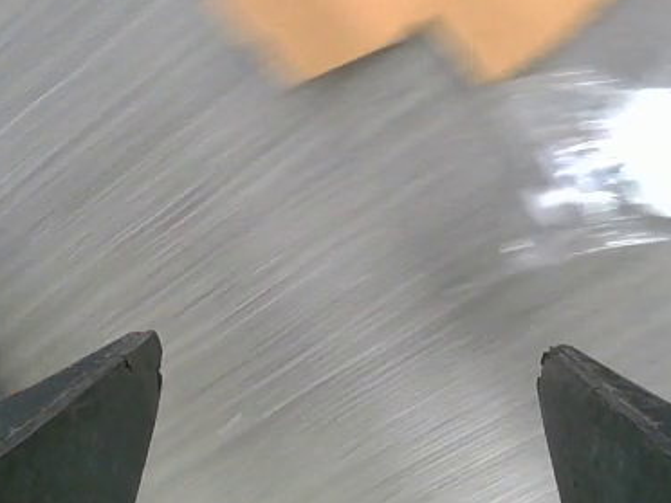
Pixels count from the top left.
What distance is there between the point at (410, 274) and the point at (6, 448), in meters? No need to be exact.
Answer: about 0.24 metres
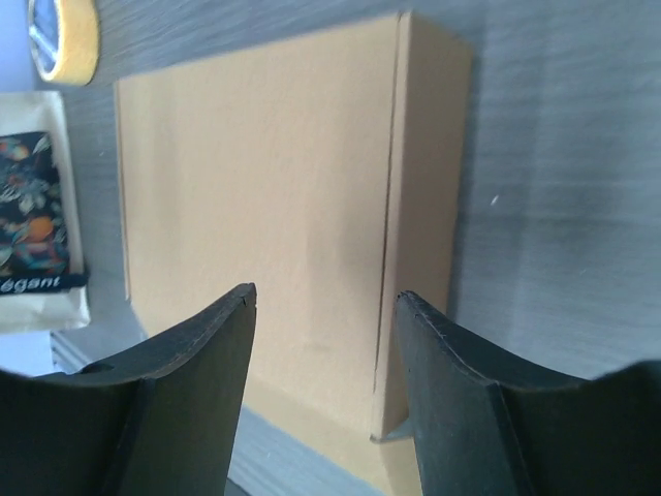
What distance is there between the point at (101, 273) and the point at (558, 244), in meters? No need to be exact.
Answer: about 0.55 metres
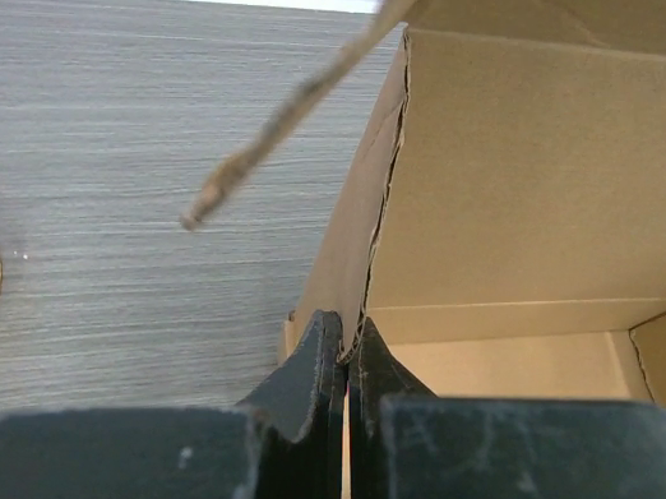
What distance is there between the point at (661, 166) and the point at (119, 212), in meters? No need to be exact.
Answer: about 0.30 metres
